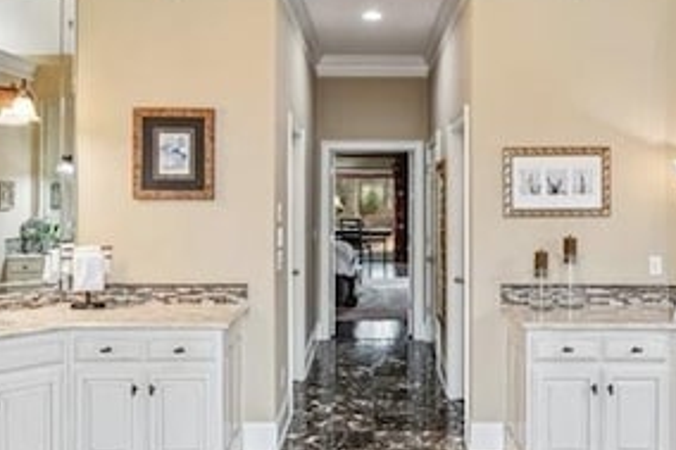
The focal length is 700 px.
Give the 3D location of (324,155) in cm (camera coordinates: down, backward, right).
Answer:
(-78, -789, -13)

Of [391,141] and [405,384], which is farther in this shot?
[391,141]

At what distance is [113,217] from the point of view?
4.40 metres

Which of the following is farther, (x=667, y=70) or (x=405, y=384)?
(x=405, y=384)

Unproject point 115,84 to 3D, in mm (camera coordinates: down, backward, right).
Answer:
(-868, -4380, -1357)

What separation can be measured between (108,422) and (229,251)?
1.18 meters

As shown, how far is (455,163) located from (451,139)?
0.78 ft

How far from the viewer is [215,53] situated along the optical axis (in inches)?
172

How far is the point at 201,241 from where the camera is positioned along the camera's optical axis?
4415 millimetres

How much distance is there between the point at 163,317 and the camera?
3.97m

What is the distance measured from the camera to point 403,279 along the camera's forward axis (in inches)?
566

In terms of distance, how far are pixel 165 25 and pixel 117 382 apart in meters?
2.14

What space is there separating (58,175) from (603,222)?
335 centimetres

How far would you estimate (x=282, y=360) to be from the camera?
4895 millimetres

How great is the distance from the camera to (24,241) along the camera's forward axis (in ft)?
14.0

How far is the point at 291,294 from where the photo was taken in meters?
5.61

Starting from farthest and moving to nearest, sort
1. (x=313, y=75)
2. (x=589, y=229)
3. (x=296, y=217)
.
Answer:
(x=313, y=75)
(x=296, y=217)
(x=589, y=229)

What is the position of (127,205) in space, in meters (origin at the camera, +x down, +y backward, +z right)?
(-0.12, -4.40, -1.28)

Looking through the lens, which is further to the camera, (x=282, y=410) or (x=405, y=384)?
(x=405, y=384)

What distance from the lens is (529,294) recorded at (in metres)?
4.33

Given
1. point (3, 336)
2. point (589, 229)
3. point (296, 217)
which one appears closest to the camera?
point (3, 336)

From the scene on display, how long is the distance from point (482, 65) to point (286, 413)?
2.72 metres

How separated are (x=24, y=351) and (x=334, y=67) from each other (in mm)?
4844
